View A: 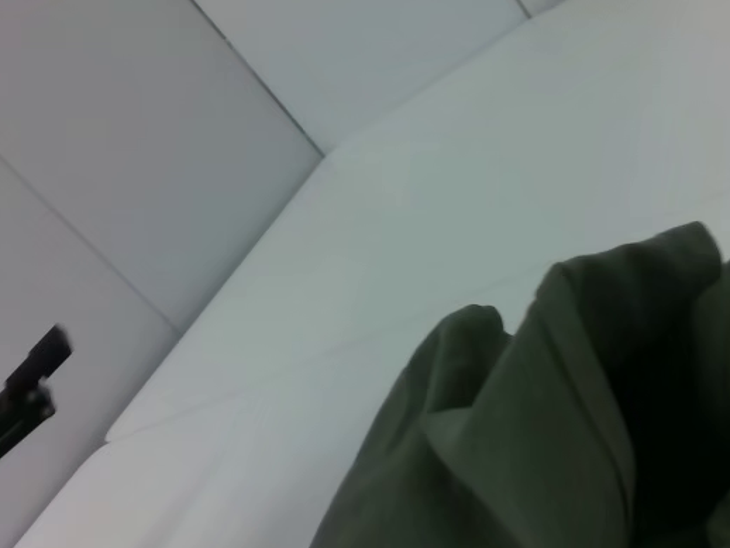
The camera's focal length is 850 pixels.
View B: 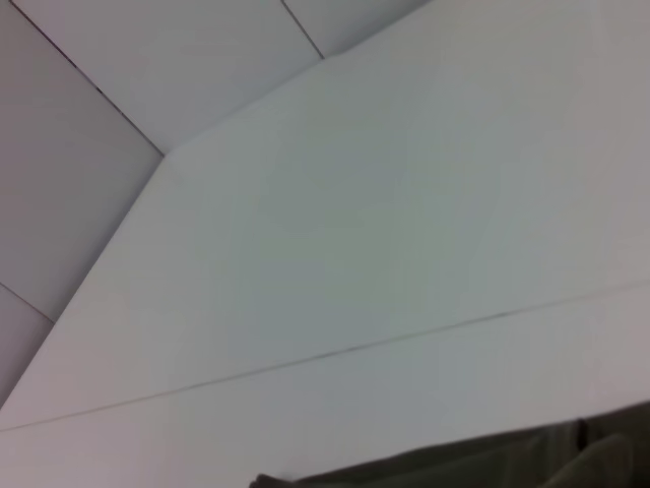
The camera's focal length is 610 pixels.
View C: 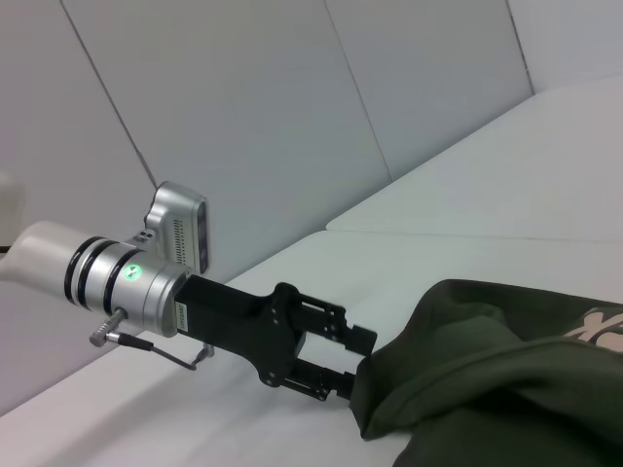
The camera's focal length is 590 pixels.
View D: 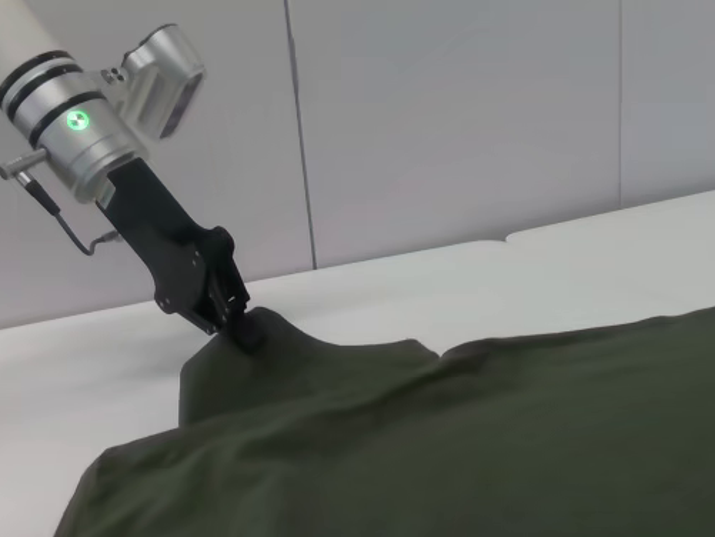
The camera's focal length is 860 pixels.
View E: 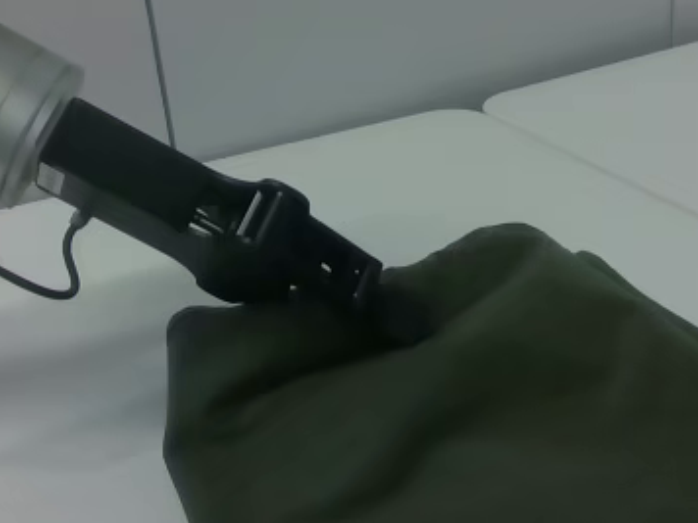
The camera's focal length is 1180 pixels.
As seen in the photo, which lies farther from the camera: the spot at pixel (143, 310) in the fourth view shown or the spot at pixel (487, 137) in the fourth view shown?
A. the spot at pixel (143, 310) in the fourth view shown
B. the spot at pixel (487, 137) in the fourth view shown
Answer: B. the spot at pixel (487, 137) in the fourth view shown
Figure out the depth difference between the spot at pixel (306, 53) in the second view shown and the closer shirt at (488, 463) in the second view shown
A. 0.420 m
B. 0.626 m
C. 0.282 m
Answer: B. 0.626 m
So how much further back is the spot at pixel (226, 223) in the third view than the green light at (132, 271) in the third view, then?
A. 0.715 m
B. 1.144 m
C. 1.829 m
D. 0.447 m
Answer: D. 0.447 m
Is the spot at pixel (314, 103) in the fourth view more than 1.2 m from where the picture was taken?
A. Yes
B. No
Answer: B. No
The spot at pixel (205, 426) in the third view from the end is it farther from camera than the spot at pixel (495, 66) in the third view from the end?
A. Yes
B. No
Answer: B. No
